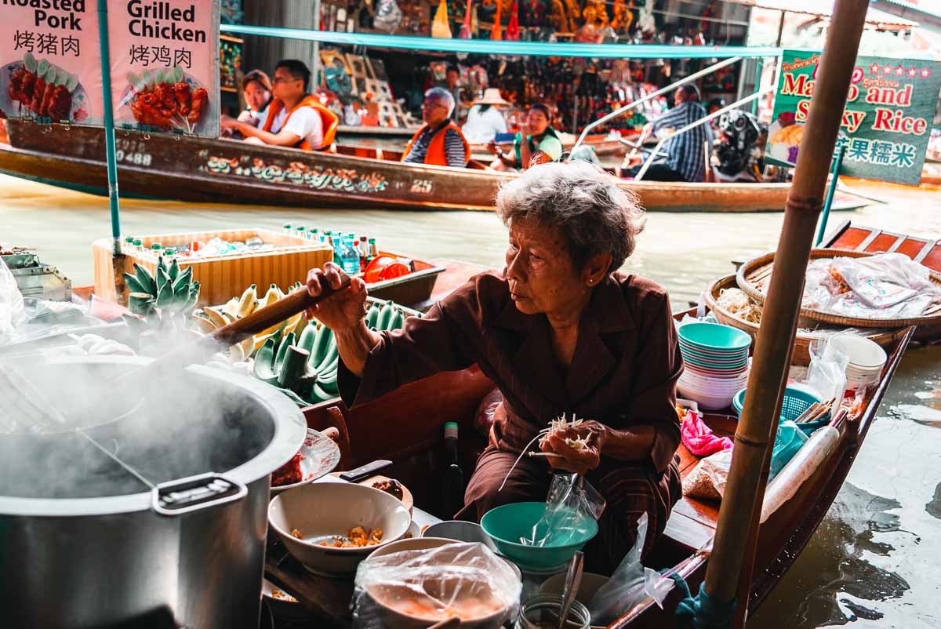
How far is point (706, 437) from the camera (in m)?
2.994
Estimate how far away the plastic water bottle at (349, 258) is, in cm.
420.3
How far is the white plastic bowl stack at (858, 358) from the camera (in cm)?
337.1
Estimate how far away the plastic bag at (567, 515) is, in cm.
177.0
